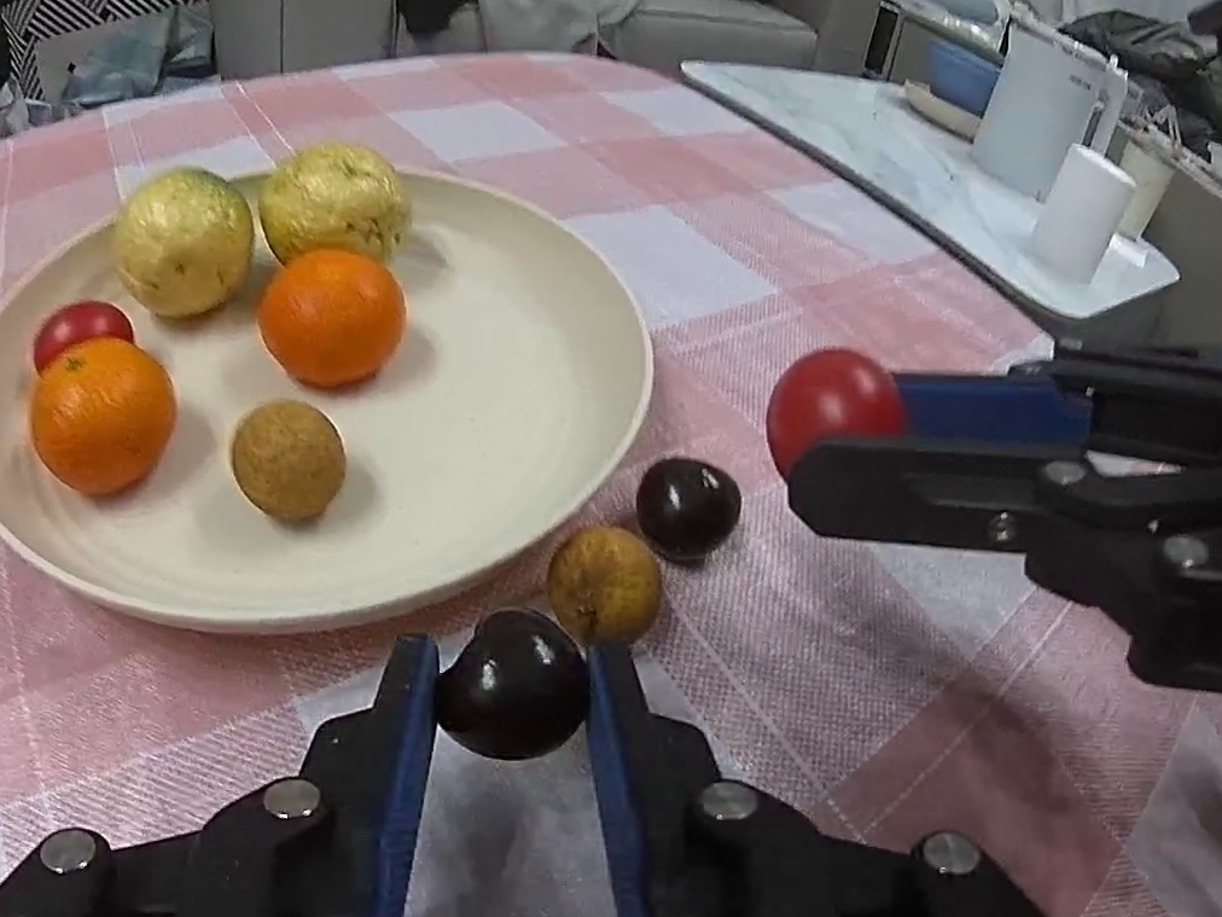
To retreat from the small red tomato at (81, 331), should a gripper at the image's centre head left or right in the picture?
Right.
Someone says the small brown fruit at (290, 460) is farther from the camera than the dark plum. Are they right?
Yes.
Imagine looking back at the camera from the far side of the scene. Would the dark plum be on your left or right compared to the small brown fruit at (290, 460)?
Left.
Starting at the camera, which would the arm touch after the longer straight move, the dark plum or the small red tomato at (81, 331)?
The small red tomato.
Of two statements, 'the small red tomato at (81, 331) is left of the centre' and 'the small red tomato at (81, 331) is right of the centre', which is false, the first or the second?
The second.
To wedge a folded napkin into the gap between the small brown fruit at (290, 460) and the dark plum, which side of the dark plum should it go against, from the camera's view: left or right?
Left.
